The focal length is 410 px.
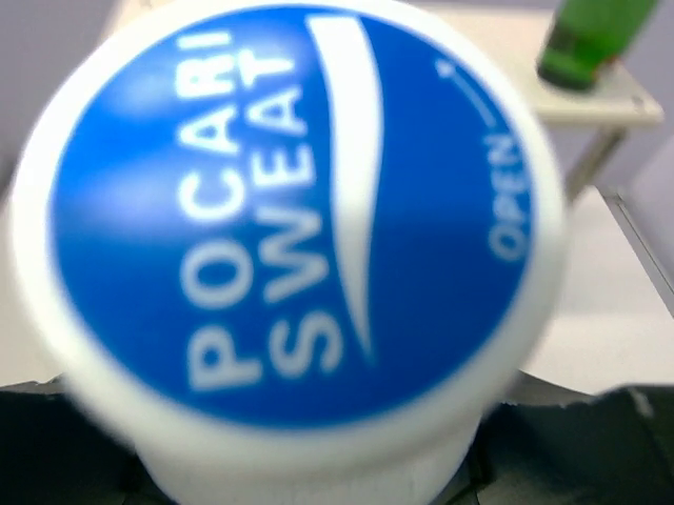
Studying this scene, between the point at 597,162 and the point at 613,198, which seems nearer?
the point at 597,162

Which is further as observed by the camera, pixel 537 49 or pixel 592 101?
pixel 537 49

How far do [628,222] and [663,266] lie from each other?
10.8cm

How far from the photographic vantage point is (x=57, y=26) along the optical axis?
553 millimetres

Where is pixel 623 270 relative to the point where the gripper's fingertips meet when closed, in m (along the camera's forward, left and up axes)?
(0.578, -0.521, -0.010)

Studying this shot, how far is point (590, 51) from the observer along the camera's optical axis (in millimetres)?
344

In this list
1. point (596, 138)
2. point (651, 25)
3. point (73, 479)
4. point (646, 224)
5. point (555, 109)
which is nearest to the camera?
point (73, 479)

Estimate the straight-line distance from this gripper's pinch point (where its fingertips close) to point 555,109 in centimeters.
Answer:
33.1

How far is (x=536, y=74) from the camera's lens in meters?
0.397

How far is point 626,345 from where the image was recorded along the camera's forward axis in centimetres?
63.4

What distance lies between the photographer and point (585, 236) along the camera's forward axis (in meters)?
0.768

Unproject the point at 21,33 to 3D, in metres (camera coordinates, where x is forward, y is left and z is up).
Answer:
(0.558, 0.429, 0.304)

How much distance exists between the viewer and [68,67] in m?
0.599

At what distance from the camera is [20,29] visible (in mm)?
554

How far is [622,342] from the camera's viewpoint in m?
0.636

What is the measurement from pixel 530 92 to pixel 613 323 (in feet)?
1.528

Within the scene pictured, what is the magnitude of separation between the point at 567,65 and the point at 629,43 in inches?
1.80

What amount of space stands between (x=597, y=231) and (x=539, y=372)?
13.88 inches

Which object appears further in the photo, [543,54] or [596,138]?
[596,138]

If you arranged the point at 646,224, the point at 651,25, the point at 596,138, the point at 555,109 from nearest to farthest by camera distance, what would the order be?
the point at 555,109, the point at 596,138, the point at 651,25, the point at 646,224

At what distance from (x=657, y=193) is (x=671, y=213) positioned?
0.052m

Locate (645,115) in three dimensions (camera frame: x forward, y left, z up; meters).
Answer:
(0.378, -0.287, 0.130)

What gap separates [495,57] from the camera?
0.412m

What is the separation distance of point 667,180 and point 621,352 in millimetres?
380

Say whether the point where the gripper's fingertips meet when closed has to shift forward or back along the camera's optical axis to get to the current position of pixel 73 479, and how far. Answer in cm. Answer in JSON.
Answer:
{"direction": "back", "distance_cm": 12.0}

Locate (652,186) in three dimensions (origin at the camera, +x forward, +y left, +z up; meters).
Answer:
(0.804, -0.626, 0.135)
